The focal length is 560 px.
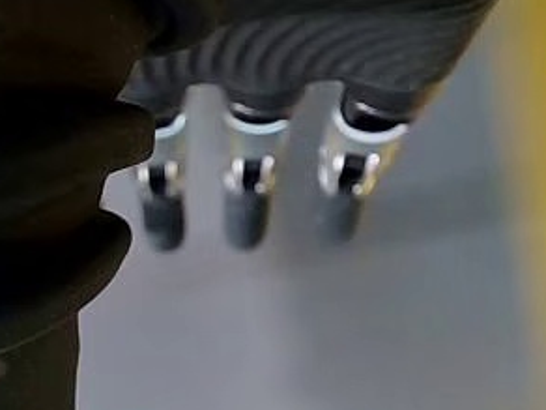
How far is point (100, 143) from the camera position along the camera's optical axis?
6.2 cm

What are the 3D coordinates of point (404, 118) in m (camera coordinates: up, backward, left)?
(0.020, -0.155, -0.032)

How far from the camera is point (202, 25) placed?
7.2cm

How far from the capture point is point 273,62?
0.11 metres

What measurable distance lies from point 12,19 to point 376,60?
0.08 meters

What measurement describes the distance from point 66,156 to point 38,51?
10 millimetres

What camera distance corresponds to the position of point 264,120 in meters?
0.16

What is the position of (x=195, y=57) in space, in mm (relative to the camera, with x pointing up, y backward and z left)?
(25, -103, 14)

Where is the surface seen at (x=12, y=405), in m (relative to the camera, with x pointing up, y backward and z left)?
(-0.025, -0.065, 0.033)

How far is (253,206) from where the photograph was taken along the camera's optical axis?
20.2 centimetres

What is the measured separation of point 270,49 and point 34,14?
56mm

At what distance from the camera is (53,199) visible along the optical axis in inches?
2.41

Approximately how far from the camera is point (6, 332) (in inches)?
2.26

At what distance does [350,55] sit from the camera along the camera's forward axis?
11.1 centimetres

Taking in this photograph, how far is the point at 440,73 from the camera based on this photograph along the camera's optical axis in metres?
0.12
